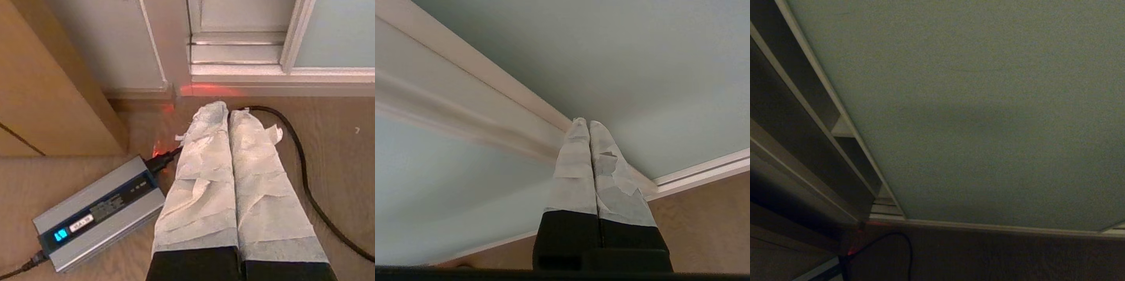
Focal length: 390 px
The depth at pixel column 190, row 18 is 73.3 cm.
Straight-line distance, pixel column 32, row 233 to the grey power brick located at column 99, row 212: 15.2 cm.
The camera is separated from the grey power brick located at column 99, row 212 by 67.6 cm.
The distance from pixel column 19, row 74 to pixel column 254, row 40 is 45.2 cm.
The camera is separated from pixel column 32, row 233 by 72.8 cm.
